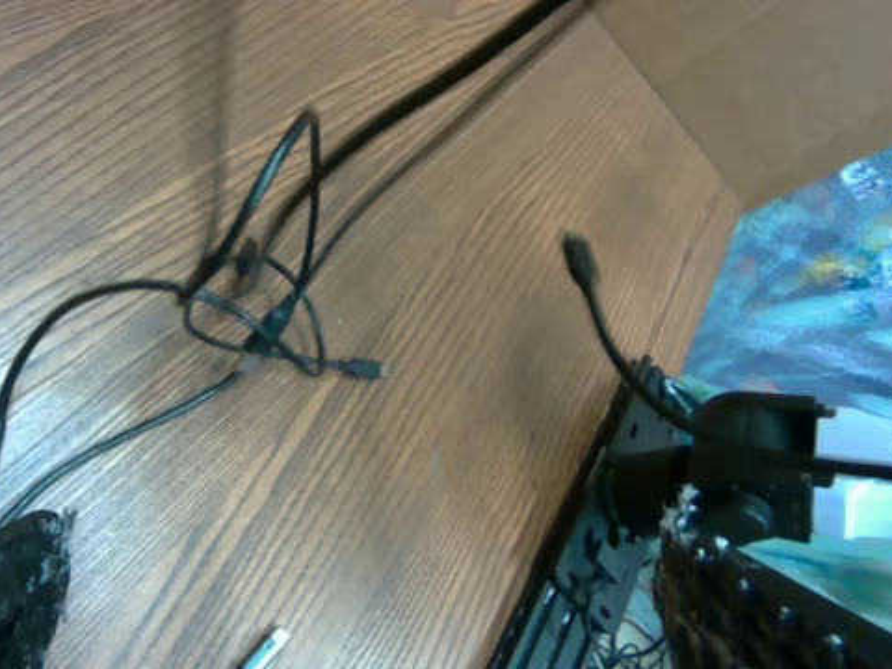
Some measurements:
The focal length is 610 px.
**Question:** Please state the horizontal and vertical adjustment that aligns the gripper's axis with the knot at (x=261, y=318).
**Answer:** Left by 7.0cm, down by 9.1cm

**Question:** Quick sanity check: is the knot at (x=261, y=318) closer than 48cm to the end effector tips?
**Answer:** Yes

